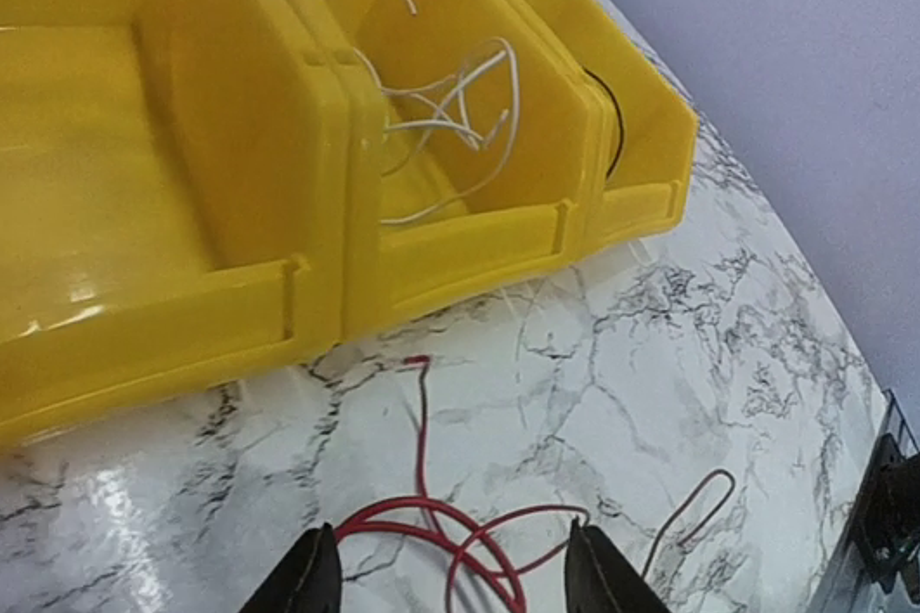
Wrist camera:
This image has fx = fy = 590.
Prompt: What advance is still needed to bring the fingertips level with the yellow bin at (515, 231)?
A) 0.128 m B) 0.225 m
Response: A)

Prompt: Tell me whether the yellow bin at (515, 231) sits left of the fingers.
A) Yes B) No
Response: B)

